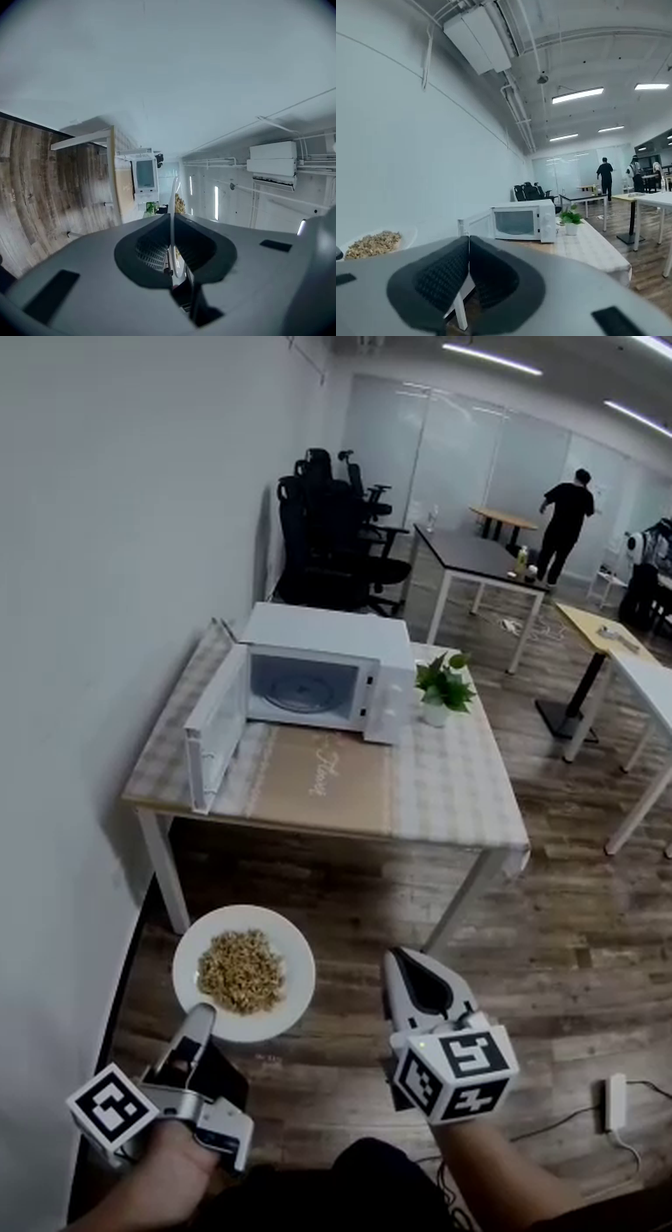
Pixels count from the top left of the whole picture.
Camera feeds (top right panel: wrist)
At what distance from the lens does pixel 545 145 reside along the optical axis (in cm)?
644.3

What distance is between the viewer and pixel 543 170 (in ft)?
21.067

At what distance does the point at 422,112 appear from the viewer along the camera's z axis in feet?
2.692

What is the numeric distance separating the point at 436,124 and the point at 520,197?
2.326 m

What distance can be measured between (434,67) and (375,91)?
2.841ft

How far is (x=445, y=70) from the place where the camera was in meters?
1.242

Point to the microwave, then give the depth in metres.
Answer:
(525, 219), 0.880 metres

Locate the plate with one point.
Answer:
(375, 243)

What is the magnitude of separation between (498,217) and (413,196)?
61.7cm

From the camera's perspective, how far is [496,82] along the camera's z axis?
2.706m

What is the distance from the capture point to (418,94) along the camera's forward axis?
80.2 centimetres

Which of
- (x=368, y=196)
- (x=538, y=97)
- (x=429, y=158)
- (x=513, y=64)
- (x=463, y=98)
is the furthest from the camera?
(x=538, y=97)

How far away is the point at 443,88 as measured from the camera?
113.9 centimetres

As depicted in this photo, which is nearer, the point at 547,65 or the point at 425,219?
the point at 425,219

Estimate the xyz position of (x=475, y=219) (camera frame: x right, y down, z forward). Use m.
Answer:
(-0.153, 0.297, 0.705)

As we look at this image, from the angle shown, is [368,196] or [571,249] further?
[571,249]

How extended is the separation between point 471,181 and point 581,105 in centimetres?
522.0

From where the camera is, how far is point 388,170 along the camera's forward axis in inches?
20.50

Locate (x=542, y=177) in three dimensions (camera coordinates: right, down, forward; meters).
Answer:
(1.856, 0.424, 6.398)
